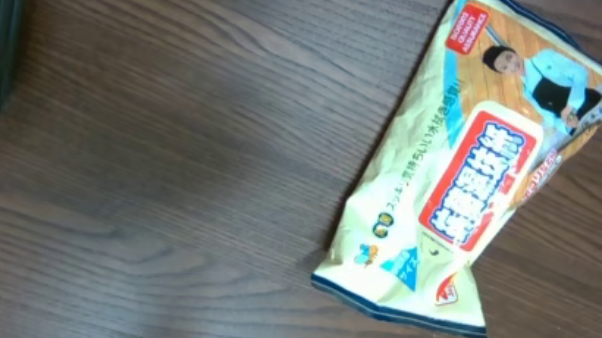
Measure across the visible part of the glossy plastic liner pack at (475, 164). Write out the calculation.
Physical span: about 22.8 cm
Edge pixels: (389, 321), (552, 25)
Span in pixels = sqrt((552 - 389)^2 + (321 - 25)^2) = 338 px
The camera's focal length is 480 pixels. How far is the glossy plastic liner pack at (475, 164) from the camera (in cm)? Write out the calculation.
Distance = focal length * physical span / span in pixels = 480 * 22.8 / 338 = 32.4 cm
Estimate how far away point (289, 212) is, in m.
0.345
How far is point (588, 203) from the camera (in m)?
0.375
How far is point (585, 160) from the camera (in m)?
0.362
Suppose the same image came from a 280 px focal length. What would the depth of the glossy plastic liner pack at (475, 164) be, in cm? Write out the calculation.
Distance = focal length * physical span / span in pixels = 280 * 22.8 / 338 = 18.9 cm
